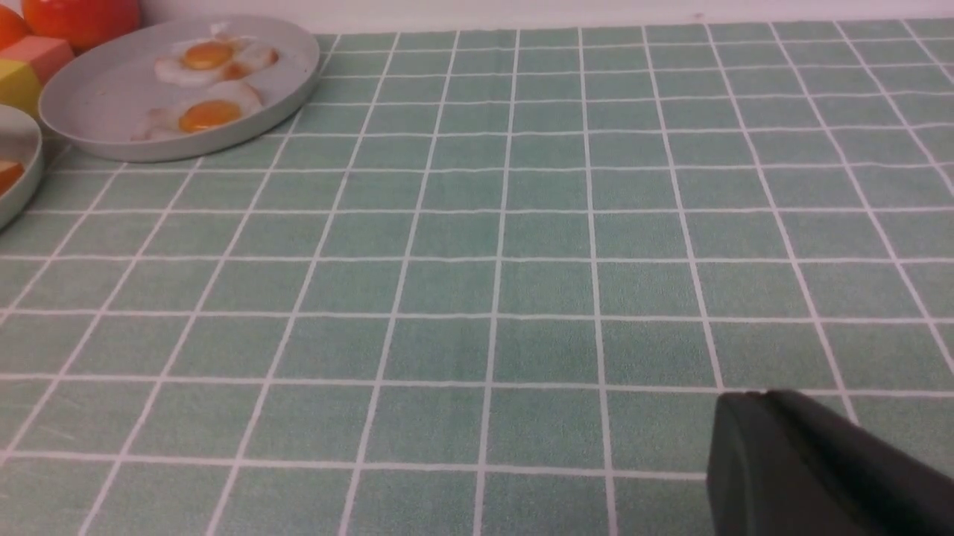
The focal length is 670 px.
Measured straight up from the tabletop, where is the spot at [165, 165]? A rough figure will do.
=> It's 0.00 m up.
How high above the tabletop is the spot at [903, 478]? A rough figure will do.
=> Its height is 0.15 m.
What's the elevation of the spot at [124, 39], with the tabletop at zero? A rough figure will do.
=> Its height is 0.02 m.
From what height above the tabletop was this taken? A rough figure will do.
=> The camera is at 0.23 m.
